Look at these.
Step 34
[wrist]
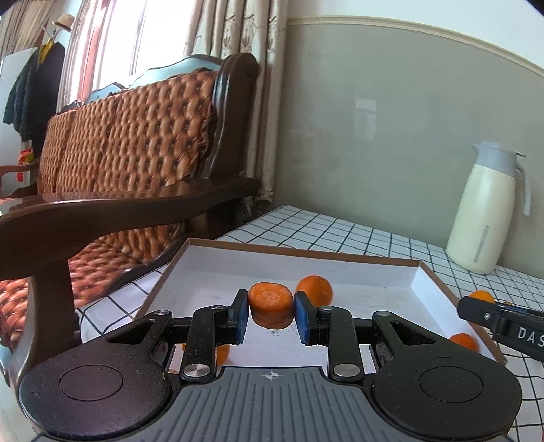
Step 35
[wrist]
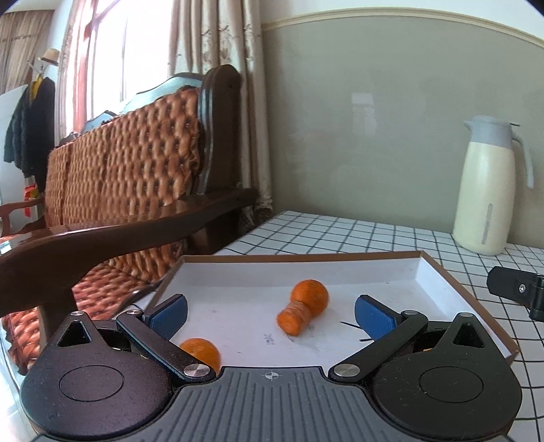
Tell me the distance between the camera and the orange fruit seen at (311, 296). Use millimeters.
255

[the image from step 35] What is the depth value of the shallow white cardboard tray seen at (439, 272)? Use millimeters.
265

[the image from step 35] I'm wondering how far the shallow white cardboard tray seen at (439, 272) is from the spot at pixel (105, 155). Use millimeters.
1021

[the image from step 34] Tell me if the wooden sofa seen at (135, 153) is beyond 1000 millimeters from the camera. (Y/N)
N

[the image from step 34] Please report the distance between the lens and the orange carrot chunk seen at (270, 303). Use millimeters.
127

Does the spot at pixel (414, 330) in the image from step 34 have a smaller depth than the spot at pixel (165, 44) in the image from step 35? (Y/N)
Y

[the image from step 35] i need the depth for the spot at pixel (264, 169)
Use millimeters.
677

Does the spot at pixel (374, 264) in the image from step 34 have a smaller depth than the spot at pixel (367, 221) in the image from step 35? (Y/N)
Y

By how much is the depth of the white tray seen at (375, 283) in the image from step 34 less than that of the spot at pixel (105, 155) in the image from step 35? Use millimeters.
453

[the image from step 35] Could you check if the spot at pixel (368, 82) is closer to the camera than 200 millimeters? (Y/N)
N

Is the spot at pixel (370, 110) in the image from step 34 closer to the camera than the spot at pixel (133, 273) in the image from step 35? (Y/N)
Y

